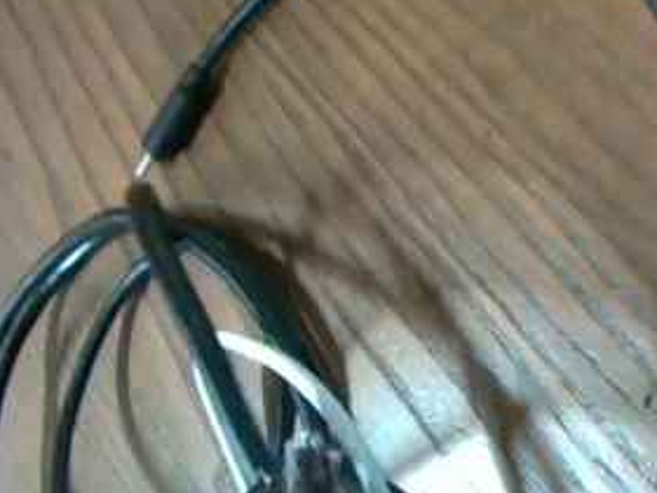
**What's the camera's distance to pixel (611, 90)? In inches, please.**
~5.7 in

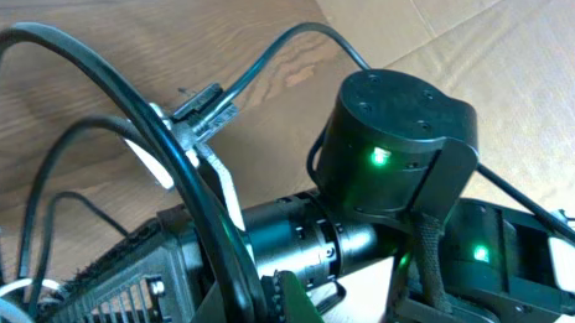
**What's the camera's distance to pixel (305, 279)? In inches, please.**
~8.2 in

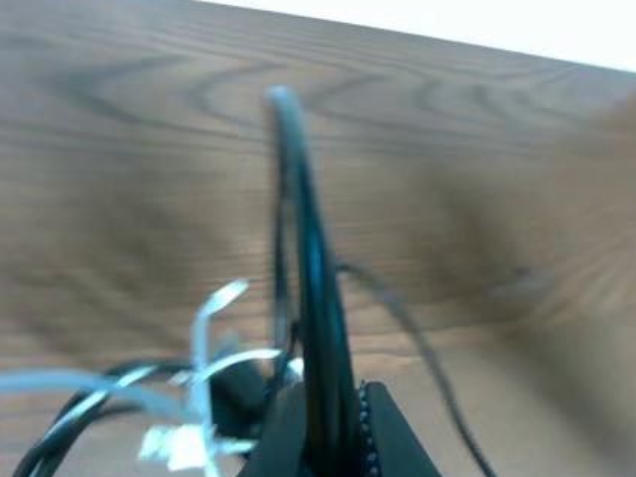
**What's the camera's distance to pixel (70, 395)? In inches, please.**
~11.9 in

